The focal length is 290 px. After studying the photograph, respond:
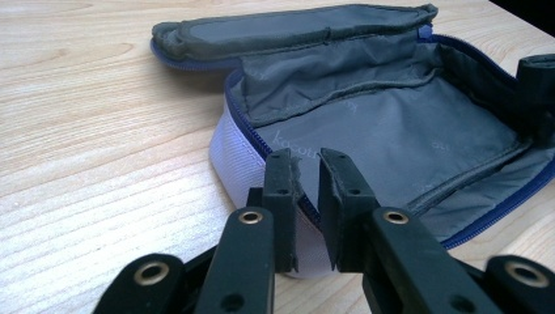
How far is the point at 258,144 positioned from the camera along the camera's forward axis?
102 mm

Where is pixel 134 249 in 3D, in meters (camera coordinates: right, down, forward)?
(-0.063, 0.040, 0.124)

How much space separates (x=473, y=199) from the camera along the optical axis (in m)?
0.156

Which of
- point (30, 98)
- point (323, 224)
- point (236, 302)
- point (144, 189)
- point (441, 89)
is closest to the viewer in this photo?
point (236, 302)

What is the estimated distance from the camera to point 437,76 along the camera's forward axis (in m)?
0.236

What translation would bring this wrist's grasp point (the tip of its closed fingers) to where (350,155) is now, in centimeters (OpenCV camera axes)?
(3.4, -0.9, 5.8)

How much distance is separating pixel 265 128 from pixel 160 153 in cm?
6.2

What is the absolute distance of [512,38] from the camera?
35.2 cm

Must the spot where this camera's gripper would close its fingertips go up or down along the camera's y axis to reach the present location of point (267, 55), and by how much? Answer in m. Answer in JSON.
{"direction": "up", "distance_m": 0.069}

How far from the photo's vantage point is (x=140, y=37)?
0.710 ft

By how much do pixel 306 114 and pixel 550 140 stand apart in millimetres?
155

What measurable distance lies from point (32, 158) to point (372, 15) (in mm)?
246

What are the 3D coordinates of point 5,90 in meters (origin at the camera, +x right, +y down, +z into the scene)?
(-0.156, -0.038, 0.162)

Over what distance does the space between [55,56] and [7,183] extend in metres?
0.099

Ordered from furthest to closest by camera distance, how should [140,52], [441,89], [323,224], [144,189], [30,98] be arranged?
[441,89] → [140,52] → [30,98] → [144,189] → [323,224]

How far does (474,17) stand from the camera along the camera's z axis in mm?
373

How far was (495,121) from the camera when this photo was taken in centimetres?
20.9

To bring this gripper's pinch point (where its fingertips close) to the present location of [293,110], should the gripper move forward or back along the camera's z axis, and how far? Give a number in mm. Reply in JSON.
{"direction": "forward", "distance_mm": 70}

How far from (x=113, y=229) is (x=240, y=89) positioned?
9.5 centimetres

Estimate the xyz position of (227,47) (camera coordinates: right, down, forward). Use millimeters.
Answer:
(-29, -62, 160)

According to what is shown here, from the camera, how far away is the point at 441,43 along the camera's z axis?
0.743 ft

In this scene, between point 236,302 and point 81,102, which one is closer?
point 236,302

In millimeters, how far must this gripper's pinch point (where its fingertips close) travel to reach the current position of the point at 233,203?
48

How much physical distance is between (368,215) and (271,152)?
0.138ft

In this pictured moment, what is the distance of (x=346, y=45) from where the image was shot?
0.196m

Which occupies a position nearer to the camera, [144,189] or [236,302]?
[236,302]
